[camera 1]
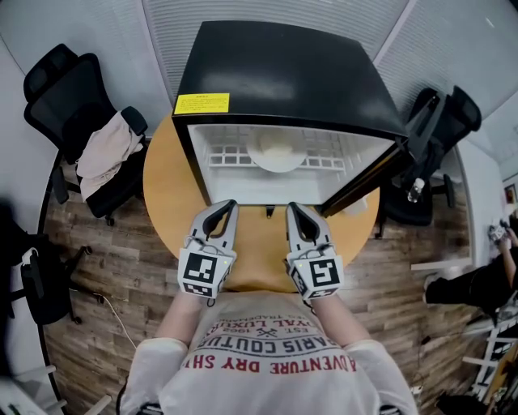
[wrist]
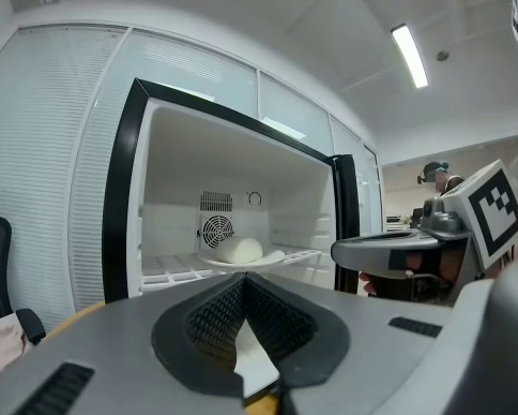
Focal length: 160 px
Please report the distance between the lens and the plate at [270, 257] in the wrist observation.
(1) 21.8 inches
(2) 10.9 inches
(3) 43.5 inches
2
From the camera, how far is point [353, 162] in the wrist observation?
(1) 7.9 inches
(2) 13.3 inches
2
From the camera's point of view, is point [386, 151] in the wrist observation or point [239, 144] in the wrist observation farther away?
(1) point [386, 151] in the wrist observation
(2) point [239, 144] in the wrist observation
1
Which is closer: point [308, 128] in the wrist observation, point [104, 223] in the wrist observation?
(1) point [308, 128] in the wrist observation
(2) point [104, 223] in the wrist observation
2
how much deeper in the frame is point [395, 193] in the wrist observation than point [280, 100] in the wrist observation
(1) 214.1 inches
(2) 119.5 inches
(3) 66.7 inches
3
